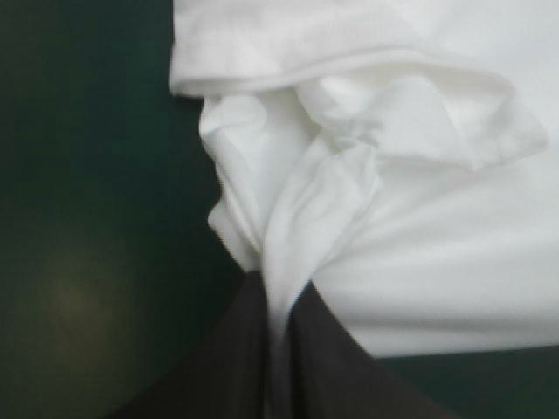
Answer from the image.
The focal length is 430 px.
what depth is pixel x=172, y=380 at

Approx. 2.7 in.

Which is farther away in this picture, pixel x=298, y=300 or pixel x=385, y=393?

Pixel x=298, y=300.

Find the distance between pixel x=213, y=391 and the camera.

Approx. 2.5 in.

